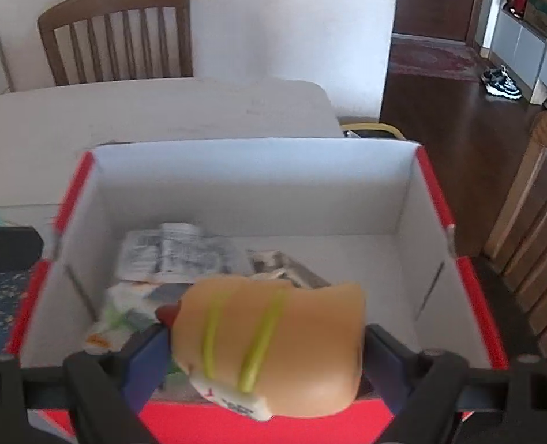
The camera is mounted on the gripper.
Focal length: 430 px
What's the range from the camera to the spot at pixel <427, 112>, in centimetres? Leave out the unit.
207.3
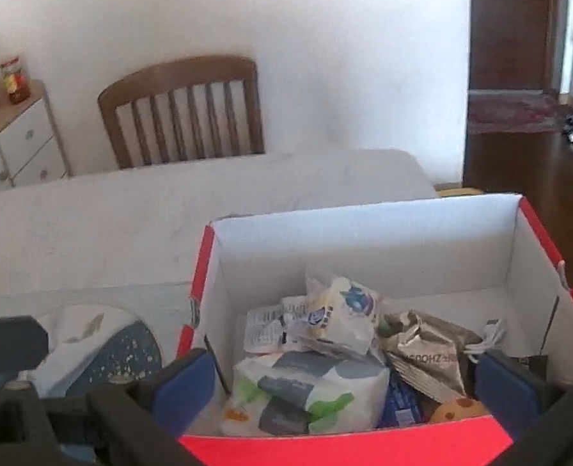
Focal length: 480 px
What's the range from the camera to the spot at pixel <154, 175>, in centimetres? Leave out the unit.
74.5
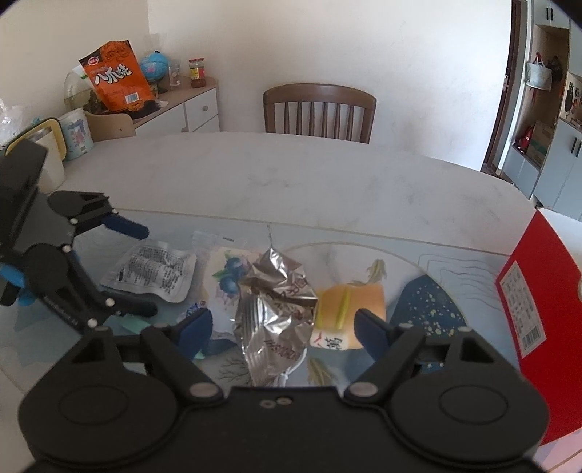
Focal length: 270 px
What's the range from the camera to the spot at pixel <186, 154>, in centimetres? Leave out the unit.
48.1
